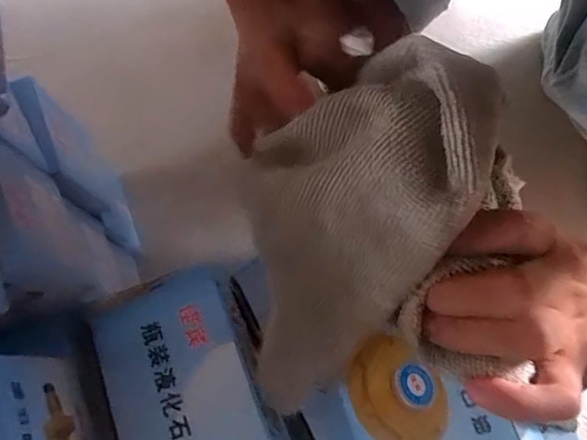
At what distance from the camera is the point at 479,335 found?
18.7 centimetres

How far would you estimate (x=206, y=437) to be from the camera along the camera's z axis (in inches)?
10.69

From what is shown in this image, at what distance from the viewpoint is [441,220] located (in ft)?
0.574

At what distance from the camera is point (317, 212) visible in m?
0.206

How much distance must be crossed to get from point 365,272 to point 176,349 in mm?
137

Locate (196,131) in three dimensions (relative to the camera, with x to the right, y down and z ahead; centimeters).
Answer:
(-8.9, -8.2, 47.9)

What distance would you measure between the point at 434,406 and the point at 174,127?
0.368m

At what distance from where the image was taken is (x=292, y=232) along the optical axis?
21.9 centimetres

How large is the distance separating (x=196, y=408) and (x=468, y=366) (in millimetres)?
149

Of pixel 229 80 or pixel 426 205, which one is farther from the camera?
pixel 229 80

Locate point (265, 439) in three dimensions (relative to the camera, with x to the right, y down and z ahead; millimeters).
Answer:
(-14, 114, 269)

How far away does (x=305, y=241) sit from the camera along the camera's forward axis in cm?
21.4

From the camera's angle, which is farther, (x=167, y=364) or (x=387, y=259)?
(x=167, y=364)

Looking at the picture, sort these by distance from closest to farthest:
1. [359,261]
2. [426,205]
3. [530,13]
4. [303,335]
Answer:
[426,205], [359,261], [303,335], [530,13]

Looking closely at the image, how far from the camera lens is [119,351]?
286 mm

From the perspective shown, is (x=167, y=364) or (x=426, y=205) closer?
(x=426, y=205)

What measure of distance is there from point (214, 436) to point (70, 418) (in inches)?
2.78

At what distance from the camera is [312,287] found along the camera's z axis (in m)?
0.219

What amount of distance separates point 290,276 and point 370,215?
2.18 inches

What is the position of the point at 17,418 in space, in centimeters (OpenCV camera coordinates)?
(-11.2, 8.0, 21.6)

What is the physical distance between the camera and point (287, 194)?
21.7 cm

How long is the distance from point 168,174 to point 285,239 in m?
0.269

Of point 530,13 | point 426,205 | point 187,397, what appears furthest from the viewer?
point 530,13
